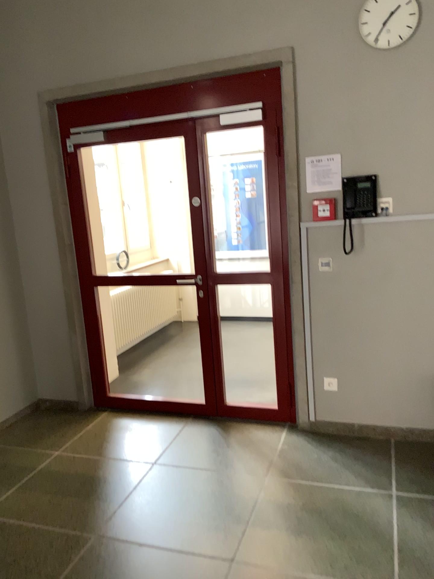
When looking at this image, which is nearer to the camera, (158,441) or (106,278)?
(158,441)

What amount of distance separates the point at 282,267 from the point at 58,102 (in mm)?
2038

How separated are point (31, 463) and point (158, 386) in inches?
52.4

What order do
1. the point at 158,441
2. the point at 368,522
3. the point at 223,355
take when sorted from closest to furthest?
the point at 368,522, the point at 158,441, the point at 223,355

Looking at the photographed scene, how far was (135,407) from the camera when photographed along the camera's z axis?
12.4ft

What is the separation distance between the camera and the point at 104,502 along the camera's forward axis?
2.65 m

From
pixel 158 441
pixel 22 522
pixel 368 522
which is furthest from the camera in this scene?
pixel 158 441

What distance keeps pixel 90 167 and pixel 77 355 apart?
1.59 meters

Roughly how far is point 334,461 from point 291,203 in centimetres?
161

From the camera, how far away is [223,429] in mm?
3389

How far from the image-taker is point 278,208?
121 inches

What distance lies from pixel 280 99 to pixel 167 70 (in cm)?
80

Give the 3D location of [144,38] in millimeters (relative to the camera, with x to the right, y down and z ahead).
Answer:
(-479, -1641, 3215)

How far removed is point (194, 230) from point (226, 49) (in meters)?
1.18

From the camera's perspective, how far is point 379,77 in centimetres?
278

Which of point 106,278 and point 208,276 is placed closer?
point 208,276

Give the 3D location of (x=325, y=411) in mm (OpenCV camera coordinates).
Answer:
(751, 881, 3287)

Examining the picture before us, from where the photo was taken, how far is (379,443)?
3.05 m

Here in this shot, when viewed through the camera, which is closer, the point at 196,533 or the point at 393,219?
the point at 196,533

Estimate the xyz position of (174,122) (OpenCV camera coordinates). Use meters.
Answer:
(-0.29, -1.11, 3.30)

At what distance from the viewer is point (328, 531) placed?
230cm

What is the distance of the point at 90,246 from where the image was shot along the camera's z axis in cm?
377

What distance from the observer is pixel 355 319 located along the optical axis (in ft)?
10.2
